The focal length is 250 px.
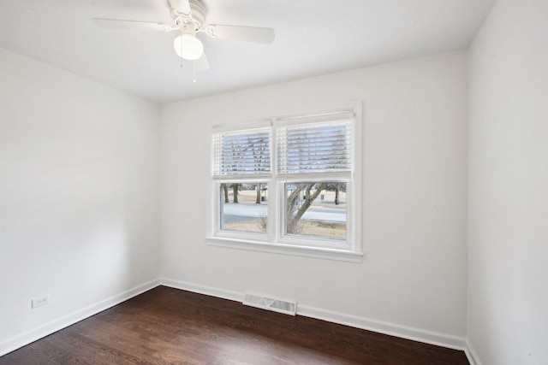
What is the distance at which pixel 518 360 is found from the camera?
130cm

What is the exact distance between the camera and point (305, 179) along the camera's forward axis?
106 inches

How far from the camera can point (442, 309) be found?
2.12 meters

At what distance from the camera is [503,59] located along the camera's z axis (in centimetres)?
147

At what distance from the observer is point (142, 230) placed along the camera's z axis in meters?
3.27

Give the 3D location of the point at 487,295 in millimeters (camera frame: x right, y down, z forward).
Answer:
(1444, 764, 1683)

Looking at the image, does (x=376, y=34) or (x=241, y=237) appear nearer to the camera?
(x=376, y=34)

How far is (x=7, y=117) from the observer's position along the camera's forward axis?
208 centimetres

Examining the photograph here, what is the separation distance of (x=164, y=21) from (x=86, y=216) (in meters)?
2.12

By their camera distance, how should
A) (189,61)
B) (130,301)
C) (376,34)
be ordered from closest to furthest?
(376,34), (189,61), (130,301)

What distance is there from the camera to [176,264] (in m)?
3.38

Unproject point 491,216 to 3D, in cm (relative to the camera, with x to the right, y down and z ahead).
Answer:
(142, 22, 163)

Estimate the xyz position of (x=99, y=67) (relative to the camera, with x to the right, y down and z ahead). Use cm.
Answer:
(-169, -111, 241)

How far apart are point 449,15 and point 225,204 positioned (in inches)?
110

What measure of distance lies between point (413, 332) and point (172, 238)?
2.95 m

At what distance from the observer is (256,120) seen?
293 cm

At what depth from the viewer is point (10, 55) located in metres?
2.10

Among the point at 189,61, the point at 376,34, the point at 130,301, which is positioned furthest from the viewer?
the point at 130,301

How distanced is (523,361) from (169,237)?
136 inches

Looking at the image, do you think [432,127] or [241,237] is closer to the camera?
[432,127]

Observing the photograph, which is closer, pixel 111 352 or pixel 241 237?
pixel 111 352

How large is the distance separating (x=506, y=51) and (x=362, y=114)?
1.09 metres

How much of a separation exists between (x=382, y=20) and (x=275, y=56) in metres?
0.89
